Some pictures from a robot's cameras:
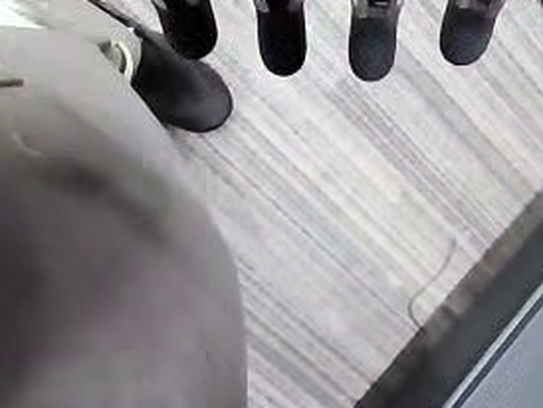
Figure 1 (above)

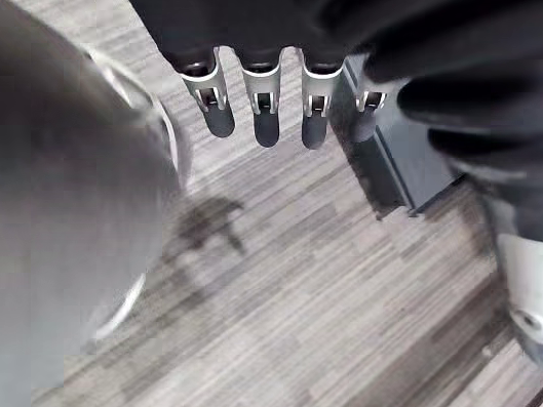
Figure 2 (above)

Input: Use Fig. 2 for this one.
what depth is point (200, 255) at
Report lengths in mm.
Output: About 585 millimetres.
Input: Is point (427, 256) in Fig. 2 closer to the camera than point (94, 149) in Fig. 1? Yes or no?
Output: No.
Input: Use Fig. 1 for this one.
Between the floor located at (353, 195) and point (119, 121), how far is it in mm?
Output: About 419 millimetres.
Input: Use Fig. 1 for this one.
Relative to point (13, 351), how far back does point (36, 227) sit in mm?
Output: About 30 millimetres.
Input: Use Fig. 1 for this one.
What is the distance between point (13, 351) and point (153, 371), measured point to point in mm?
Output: About 28 millimetres.
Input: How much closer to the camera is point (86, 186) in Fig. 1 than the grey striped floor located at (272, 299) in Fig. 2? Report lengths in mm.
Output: 458 millimetres.
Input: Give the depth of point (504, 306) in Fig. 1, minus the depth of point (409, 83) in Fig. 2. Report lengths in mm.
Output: 494 millimetres.
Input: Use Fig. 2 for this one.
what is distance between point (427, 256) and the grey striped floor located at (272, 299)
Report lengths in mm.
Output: About 381 millimetres.
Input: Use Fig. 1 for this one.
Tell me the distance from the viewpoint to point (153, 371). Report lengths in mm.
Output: About 118 millimetres.
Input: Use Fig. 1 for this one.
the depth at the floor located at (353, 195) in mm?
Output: About 626 millimetres.
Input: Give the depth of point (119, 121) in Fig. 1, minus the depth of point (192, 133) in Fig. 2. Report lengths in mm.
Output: -348 millimetres.
